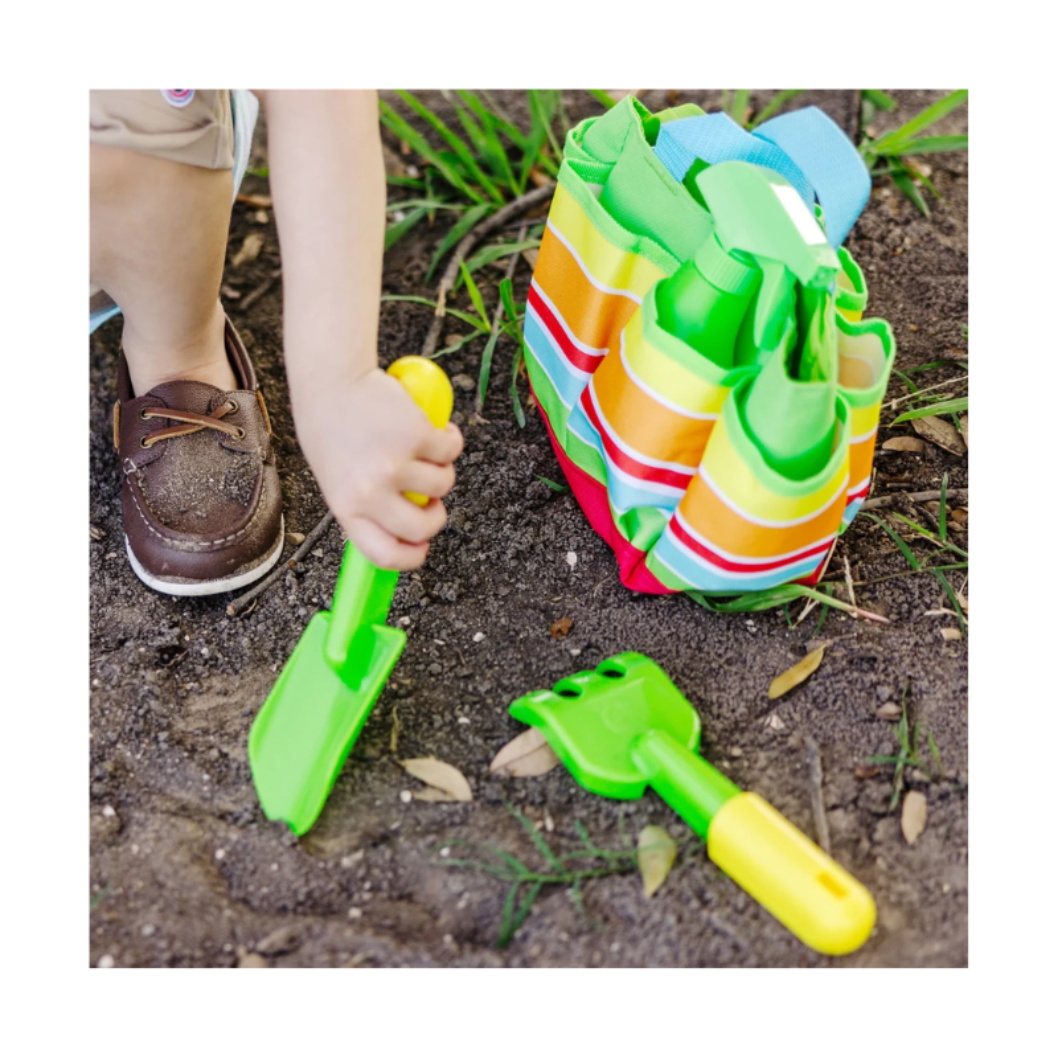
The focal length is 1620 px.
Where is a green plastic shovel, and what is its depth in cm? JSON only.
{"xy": [333, 661], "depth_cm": 65.7}
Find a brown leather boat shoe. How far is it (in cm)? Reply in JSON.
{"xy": [199, 482], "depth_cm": 74.4}
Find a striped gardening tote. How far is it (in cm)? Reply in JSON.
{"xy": [706, 351], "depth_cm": 65.7}
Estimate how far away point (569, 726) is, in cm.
65.4
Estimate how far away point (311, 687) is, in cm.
66.4
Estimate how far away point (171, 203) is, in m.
0.689
